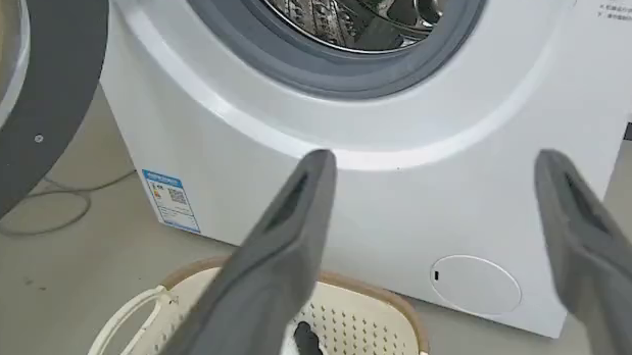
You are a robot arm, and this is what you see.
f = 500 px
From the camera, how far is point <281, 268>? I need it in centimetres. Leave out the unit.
9
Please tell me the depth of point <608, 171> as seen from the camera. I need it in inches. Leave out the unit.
16
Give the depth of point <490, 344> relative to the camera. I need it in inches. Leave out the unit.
25
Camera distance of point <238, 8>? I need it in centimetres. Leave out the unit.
57
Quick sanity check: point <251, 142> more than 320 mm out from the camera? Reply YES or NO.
YES
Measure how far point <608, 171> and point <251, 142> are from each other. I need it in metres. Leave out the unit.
0.39
